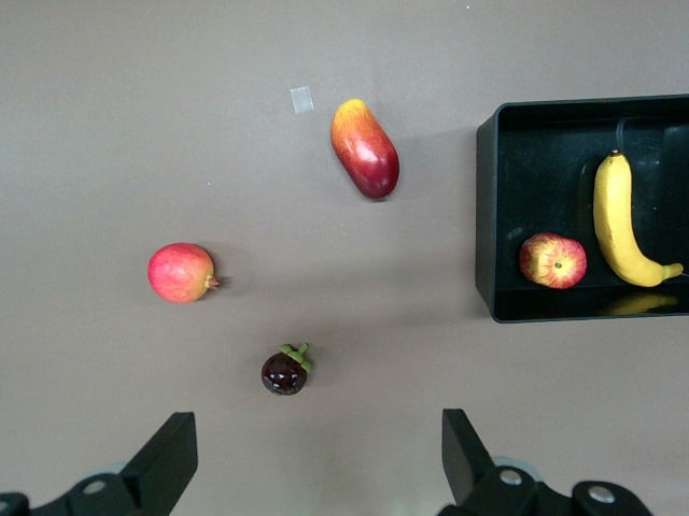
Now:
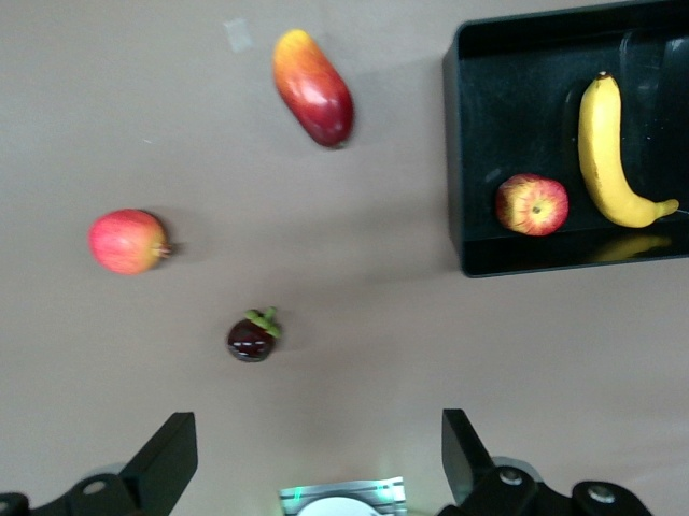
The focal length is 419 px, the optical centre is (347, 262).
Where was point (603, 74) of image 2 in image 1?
[615, 152]
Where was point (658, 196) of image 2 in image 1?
[664, 259]
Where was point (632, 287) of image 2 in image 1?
[642, 342]
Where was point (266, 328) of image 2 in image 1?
[300, 362]
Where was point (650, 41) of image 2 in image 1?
[652, 128]
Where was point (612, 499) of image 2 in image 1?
on the gripper
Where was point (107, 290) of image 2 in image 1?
[151, 318]
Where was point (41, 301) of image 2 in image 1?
[87, 324]
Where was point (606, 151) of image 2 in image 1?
[619, 217]
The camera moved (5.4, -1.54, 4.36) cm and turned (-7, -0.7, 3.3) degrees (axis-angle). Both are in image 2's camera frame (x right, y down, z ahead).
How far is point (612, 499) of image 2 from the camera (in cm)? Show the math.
Same point in image 1: it moves with the camera, so can't triangulate
Estimated depth: about 9.2 cm
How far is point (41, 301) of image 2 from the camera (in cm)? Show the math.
Same point in image 1: (87, 324)
Lens distortion: small
Corrected for the turn = (87, 324) rotated by (7, 0.7, -3.3) degrees = (100, 286)
Disparity in x = 100 - 41 = 59 px
Pixels from centre = 100 - 347 = -247 px
Depth = (focal length * move right - pixels from centre * move ahead) / disparity = (419 * 5.4 - (-247) * 4.36) / 59 = (2262.6 - (-1076.92)) / 59 = 3339.52 / 59 = 56.6 cm
